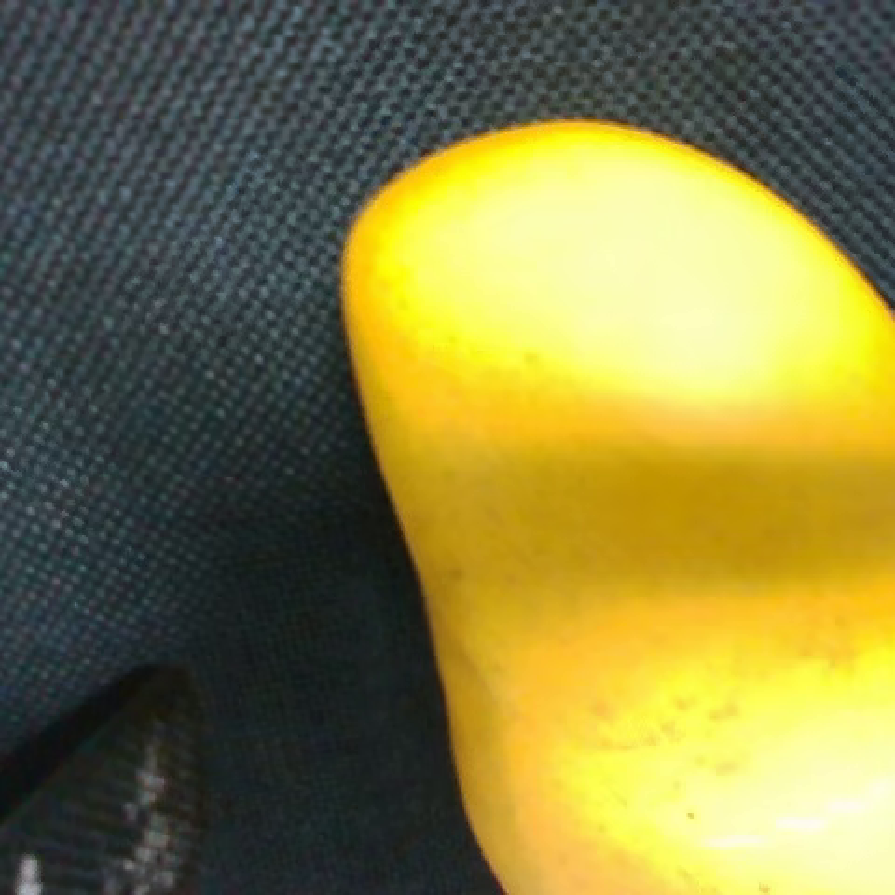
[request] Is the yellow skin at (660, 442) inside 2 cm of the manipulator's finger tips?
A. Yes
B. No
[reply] B. No
